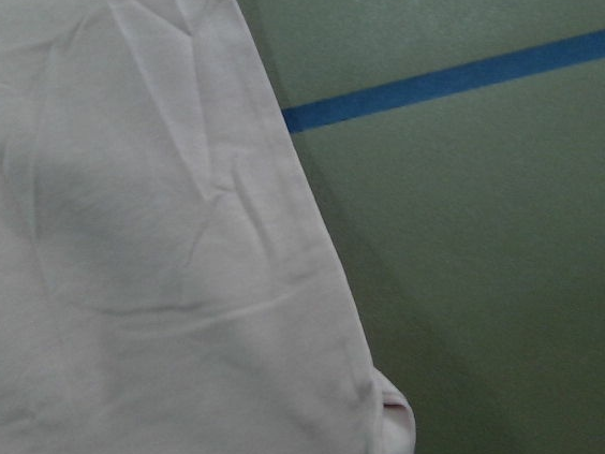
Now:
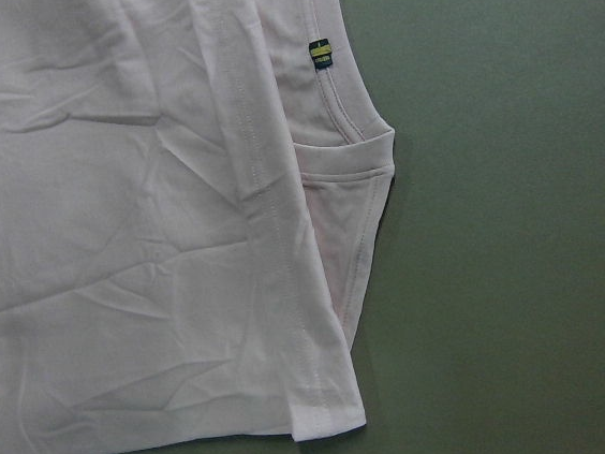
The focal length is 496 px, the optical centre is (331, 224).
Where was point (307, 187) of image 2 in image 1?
out of view
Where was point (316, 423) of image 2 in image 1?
out of view
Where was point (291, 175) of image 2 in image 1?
out of view
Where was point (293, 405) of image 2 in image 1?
out of view
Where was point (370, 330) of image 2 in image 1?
out of view
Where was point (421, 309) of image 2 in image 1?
out of view
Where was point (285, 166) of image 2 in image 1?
out of view
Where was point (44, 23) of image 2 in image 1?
out of view
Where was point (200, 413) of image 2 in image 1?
out of view
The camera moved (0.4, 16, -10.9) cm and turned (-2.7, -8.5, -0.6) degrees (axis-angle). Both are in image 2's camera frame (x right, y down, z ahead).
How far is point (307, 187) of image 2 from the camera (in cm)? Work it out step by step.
In image 1: out of view, so can't triangulate
Estimated depth ~ 28.7 cm
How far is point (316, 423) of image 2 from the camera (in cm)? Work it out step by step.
In image 1: out of view, so can't triangulate
Estimated depth ~ 27.3 cm
